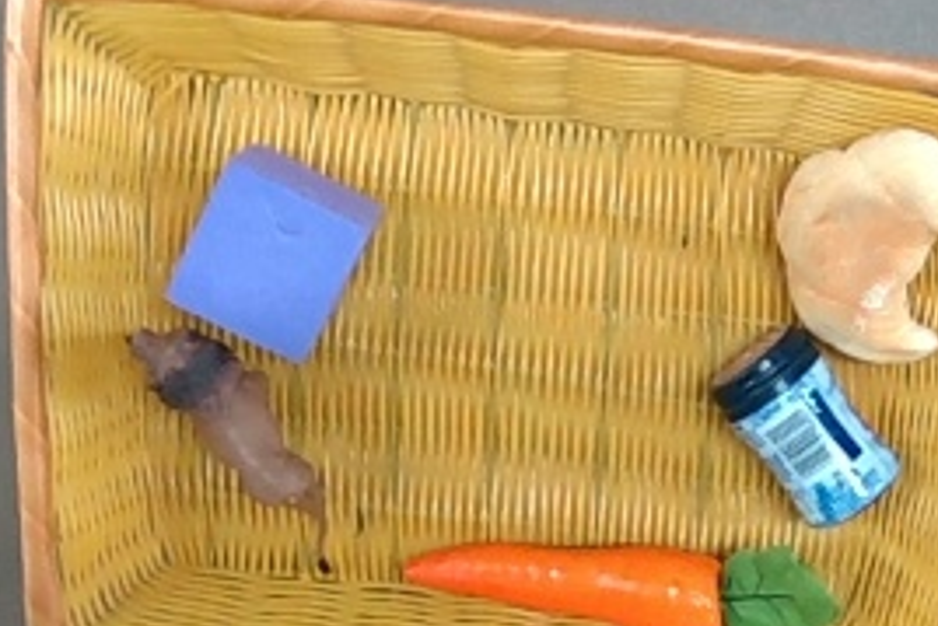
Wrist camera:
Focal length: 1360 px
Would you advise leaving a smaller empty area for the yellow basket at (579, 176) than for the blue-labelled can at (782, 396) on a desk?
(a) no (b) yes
a
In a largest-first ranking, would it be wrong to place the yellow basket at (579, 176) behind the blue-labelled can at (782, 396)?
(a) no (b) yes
b
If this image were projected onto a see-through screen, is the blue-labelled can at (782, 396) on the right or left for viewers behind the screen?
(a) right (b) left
b
